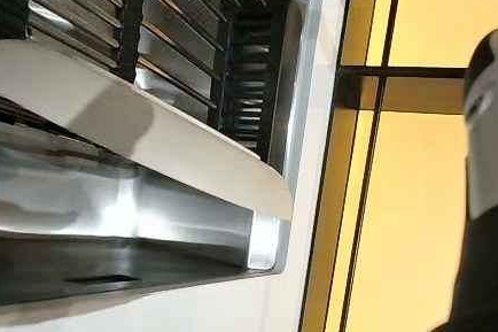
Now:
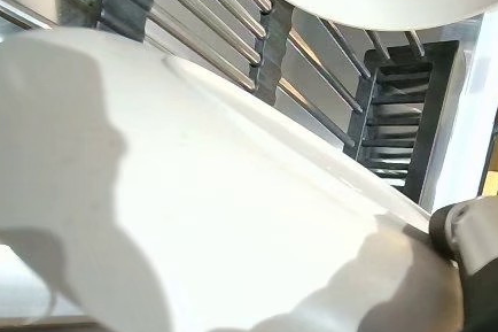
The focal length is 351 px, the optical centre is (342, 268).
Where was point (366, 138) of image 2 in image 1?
[230, 73]
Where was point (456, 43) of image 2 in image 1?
out of view
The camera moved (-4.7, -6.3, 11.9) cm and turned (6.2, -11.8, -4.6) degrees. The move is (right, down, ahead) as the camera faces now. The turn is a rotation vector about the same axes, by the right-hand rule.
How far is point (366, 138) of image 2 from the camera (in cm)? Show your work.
In image 1: (230, 73)
Lens distortion: small
Corrected for the turn = (230, 73) rotated by (-6.2, 11.8, 4.6) degrees = (322, 121)
Parallax in x = 322 - 366 = -44 px
Pixels from centre = 322 - 342 = -20 px
Depth = (focal length * move right - pixels from centre * move ahead) / parallax = (351 * (-4.7) - (-20) * 11.9) / (-44) = (-1649.7 - (-238)) / (-44) = -1411.7 / (-44) = 32.1 cm
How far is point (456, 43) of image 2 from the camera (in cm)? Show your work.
In image 1: out of view, so can't triangulate
Estimated depth ≈ 28.8 cm
